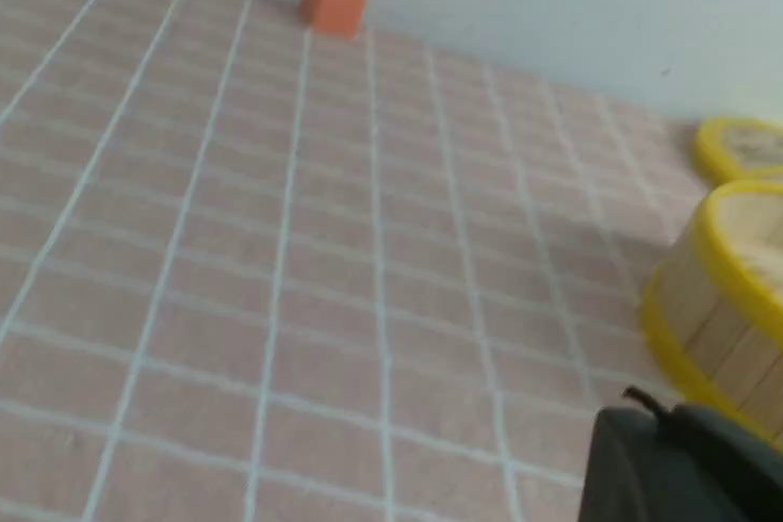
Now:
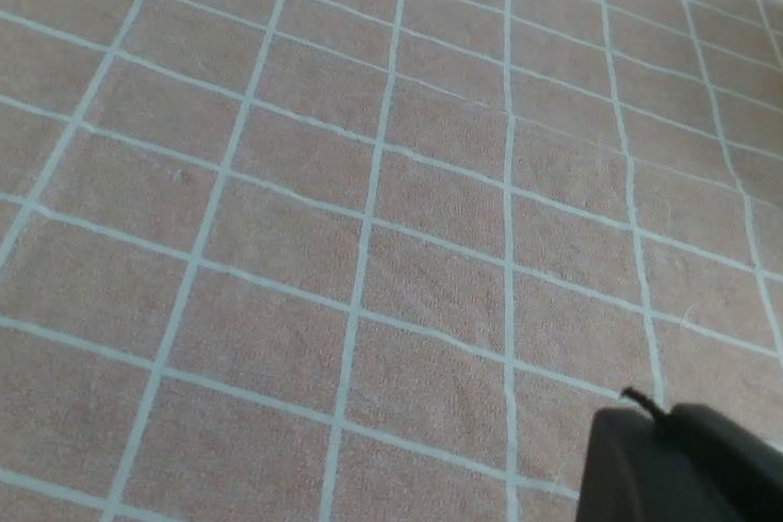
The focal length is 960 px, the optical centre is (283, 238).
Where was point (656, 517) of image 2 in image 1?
on the gripper
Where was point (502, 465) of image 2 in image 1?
out of view
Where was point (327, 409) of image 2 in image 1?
out of view
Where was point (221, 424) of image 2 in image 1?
out of view
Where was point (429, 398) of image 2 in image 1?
out of view
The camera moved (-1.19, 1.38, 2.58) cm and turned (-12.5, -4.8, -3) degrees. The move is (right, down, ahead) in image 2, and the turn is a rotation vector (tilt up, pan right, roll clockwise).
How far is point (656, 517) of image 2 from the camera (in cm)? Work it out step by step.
Same point in image 1: it moves with the camera, so can't triangulate
Depth: about 8.8 cm
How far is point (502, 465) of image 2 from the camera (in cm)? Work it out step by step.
Same point in image 1: out of view, so can't triangulate
Depth: about 26.2 cm
